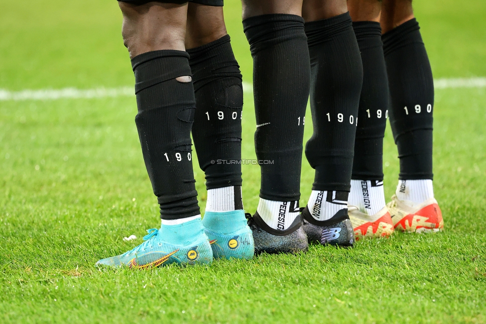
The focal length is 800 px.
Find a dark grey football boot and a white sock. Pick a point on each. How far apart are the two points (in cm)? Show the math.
Dark grey football boot: pixel (277, 237), depth ≈ 159.0 cm
White sock: pixel (278, 213), depth ≈ 158.1 cm
Gap in the image plane ≈ 4.8 cm
Depth gap = 159.0 − 158.1 = 0.9 cm
Straight-line distance = √(gap in the image plane² + depth gap²) = √(4.8² + 0.9²) = 4.9 cm
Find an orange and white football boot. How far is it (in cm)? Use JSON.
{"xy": [416, 216], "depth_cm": 184.9}
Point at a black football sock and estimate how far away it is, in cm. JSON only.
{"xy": [279, 114], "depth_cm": 156.7}
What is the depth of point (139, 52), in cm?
147.5
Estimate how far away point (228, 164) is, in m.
1.583
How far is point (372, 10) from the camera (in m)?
1.809
